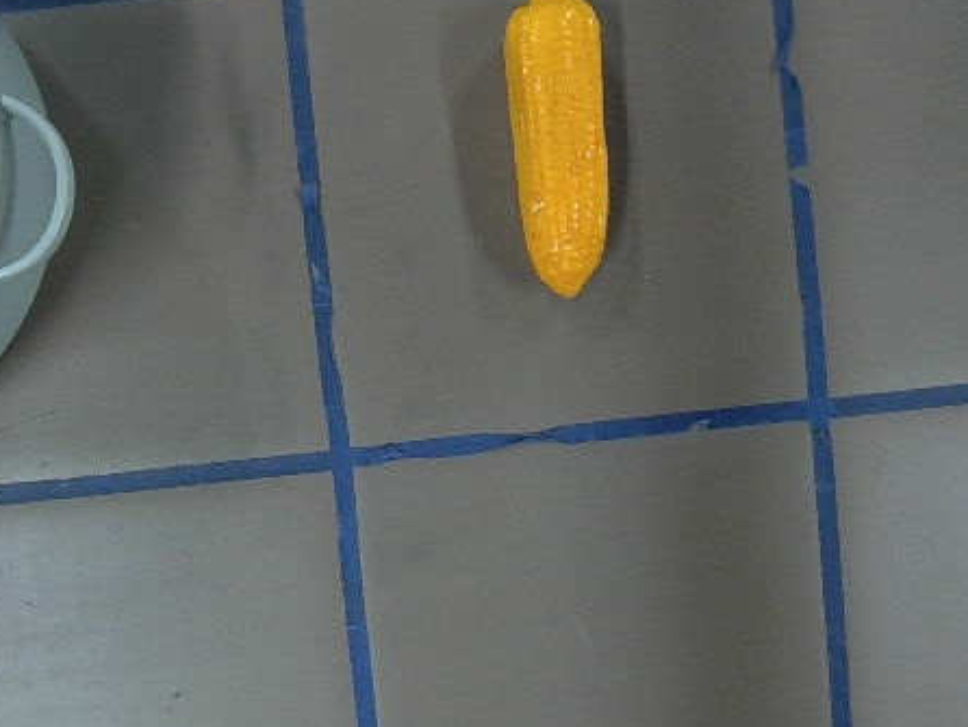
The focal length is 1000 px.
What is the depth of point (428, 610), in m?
0.50
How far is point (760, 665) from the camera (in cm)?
50.2
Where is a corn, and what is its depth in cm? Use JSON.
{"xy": [561, 139], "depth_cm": 45.6}
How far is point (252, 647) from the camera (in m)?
0.50
